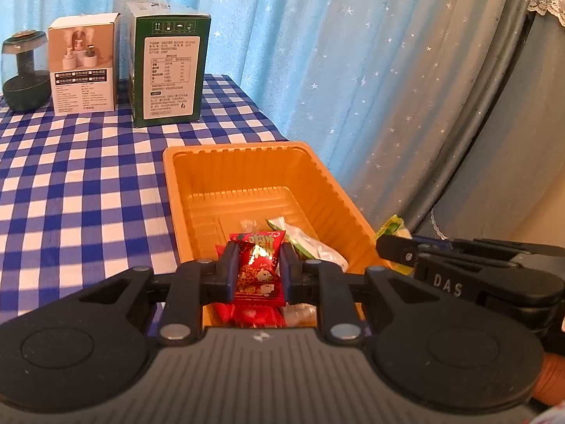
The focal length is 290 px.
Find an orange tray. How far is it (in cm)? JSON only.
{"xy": [245, 180], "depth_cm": 41.4}
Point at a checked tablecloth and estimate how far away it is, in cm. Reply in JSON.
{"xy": [54, 184], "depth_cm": 33.9}
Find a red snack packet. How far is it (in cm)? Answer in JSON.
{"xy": [259, 262], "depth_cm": 13.7}
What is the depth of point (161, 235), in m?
0.330
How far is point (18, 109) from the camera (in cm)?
43.4
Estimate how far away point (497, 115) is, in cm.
82.2
